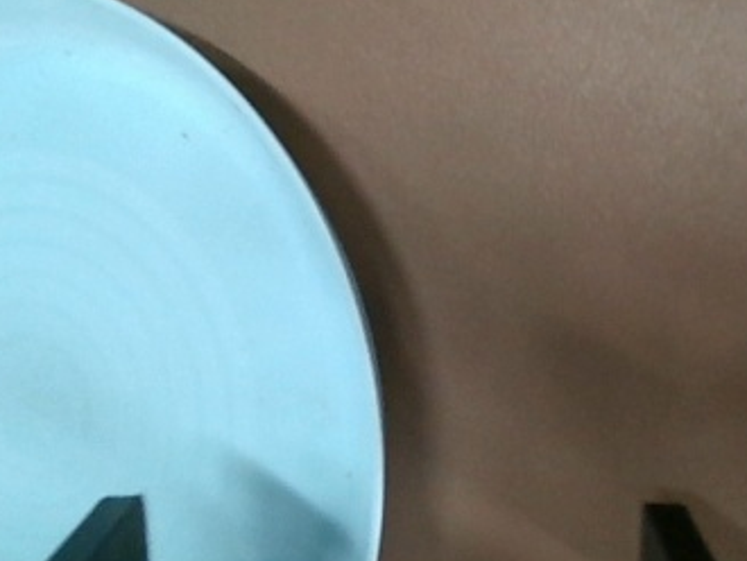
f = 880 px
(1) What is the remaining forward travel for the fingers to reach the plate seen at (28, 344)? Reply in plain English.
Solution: 2.9 centimeters forward.
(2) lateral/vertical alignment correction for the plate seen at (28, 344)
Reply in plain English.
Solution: You'd go 8.3 centimeters left and 2.7 centimeters up.
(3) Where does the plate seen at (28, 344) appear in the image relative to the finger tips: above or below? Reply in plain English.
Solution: The plate seen at (28, 344) appears above the finger tips in the image.
